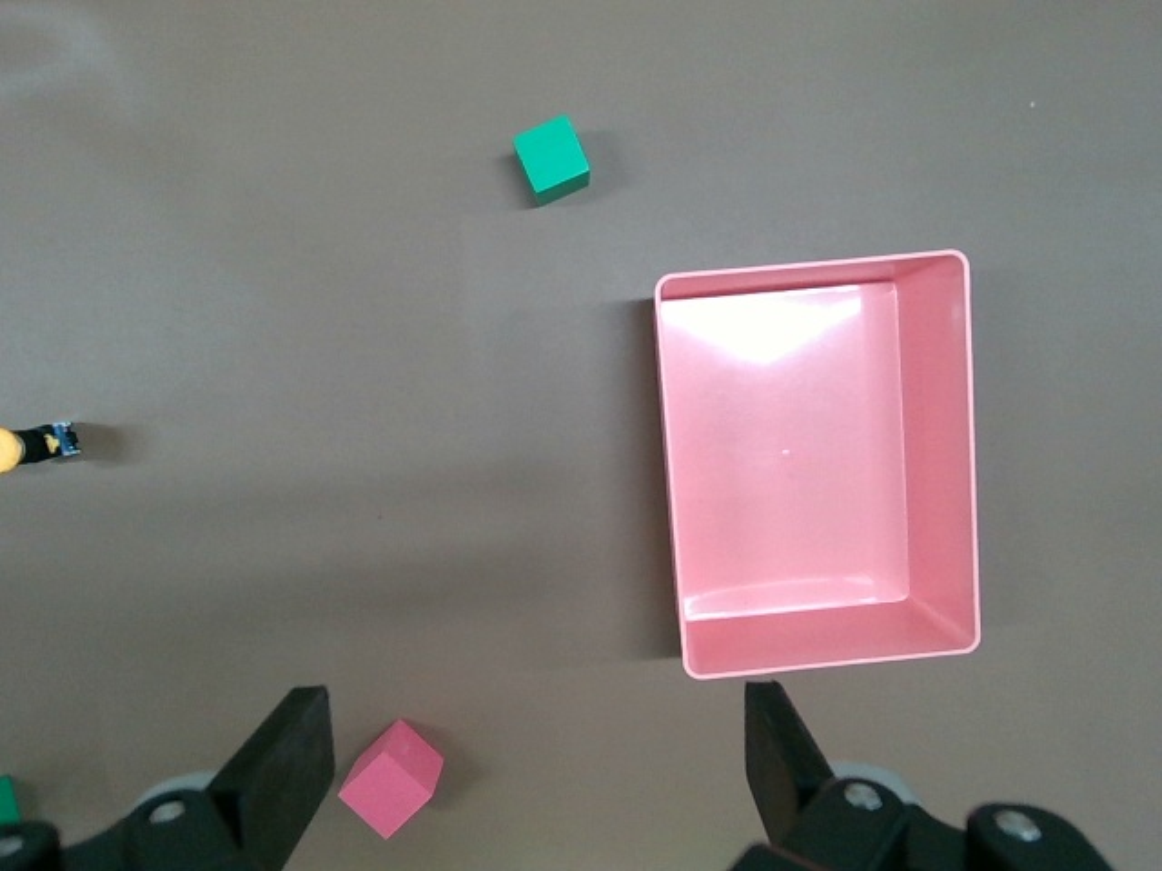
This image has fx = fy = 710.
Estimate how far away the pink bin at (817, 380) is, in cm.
58.3
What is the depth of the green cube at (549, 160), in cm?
56.6
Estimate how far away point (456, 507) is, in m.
0.645
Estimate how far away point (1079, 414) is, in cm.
64.3
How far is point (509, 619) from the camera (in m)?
0.658
